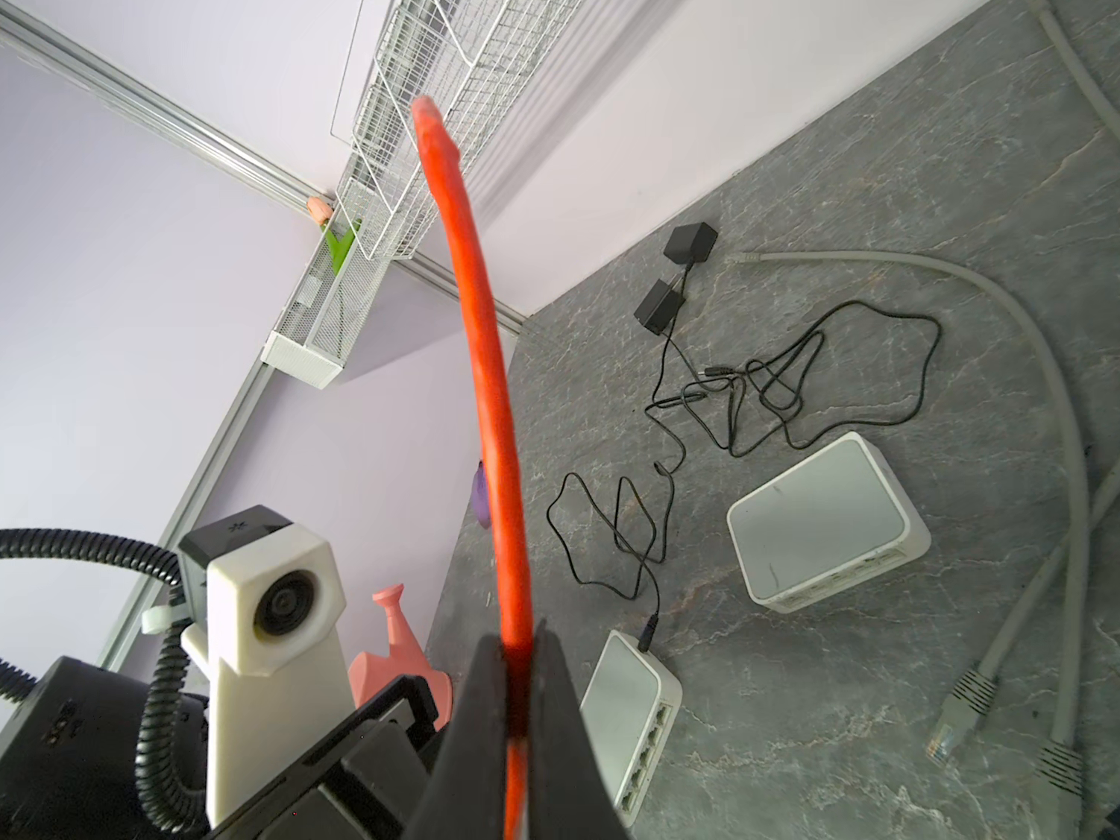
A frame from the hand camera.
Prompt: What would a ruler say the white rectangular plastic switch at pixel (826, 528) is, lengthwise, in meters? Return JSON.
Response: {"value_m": 0.106}

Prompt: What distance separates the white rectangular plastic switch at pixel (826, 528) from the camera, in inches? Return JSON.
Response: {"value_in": 11.9}

